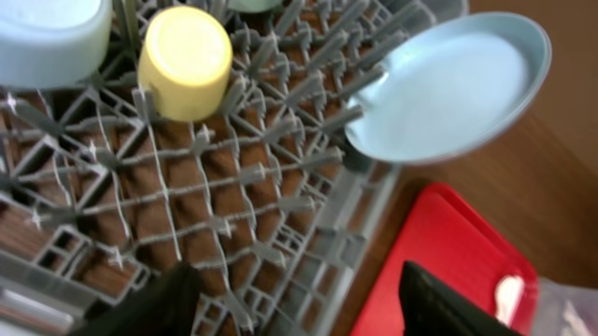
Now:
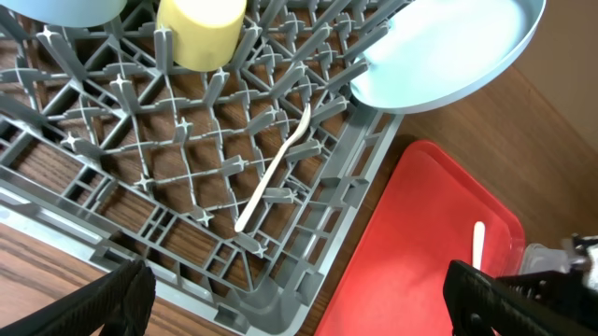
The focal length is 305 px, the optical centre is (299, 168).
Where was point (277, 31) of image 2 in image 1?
[267, 72]
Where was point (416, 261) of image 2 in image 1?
hidden
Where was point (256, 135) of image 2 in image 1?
[246, 185]
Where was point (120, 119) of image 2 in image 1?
[99, 175]
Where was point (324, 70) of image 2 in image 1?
[318, 110]
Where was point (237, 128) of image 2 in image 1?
[227, 176]
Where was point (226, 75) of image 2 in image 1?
[210, 134]
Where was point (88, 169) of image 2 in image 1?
[62, 233]
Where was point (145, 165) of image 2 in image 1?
[126, 225]
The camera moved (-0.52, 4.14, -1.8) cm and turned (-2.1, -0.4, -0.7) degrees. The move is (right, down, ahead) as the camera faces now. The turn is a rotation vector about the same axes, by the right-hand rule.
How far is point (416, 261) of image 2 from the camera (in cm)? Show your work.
Match in image 1: hidden, so can't triangulate
Depth ≈ 43.0 cm
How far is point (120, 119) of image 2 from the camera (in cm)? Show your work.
Match in image 1: (99, 175)
Lens distortion: small
Without the rotation = (99, 175) rotated by (2.1, 0.4, 0.7) degrees = (102, 161)
Shift in y = 161 − 119 = 42 px
Pixels from centre = 161 − 168 = -7 px
Depth = (focal length × move down − pixels from centre × move ahead) ÷ shift = (305 × 4.14 − (-7) × (-1.8)) ÷ 42 = (1262.7 − 12.6) ÷ 42 = 1250.1 ÷ 42 = 29.8 cm
